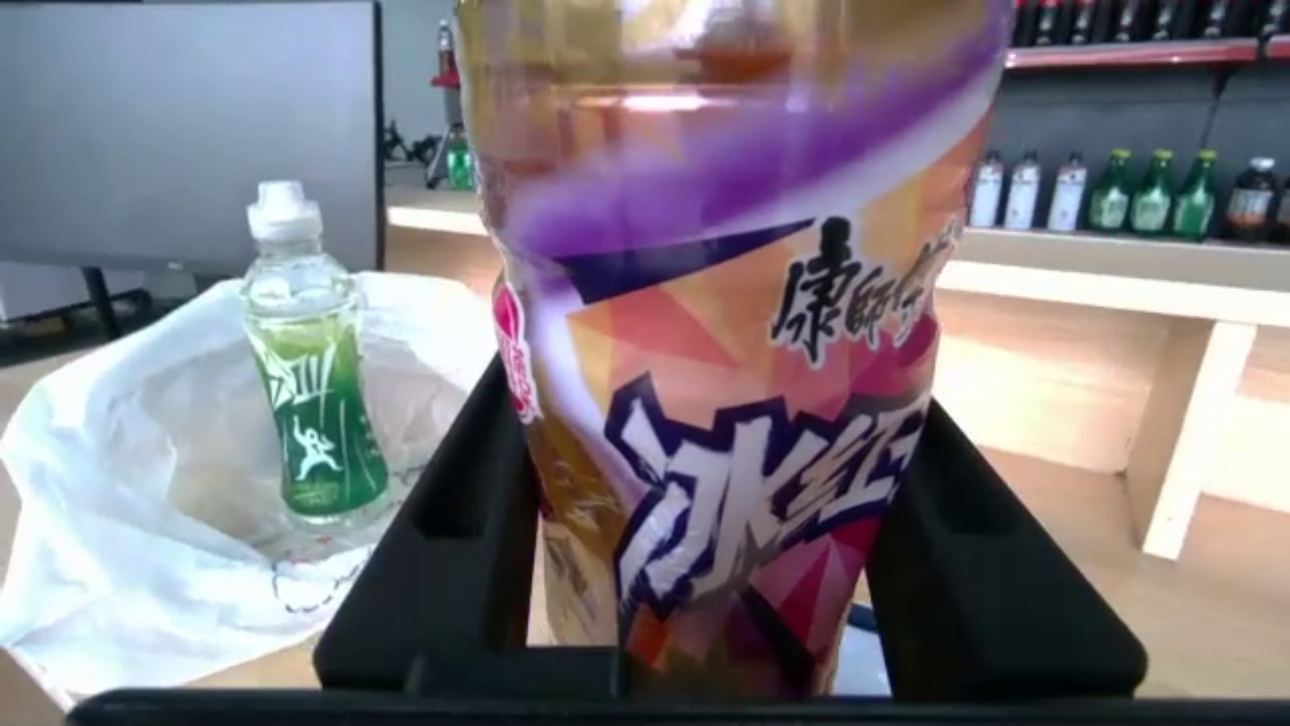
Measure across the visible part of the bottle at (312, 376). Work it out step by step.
Actual size ≈ 23.9 cm
Edge pixels: (279, 182), (339, 529)
Size in pixels = sqrt((339 - 279)^2 + (529 - 182)^2) = 352 px
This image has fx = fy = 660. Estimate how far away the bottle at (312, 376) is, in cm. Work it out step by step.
Depth = focal length * actual size / size in pixels = 660 * 23.9 / 352 = 44.8 cm
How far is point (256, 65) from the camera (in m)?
0.699
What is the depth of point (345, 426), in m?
0.455
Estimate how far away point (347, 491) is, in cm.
46.6
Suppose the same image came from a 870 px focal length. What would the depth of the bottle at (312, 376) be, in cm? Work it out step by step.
Depth = focal length * actual size / size in pixels = 870 * 23.9 / 352 = 59.1 cm
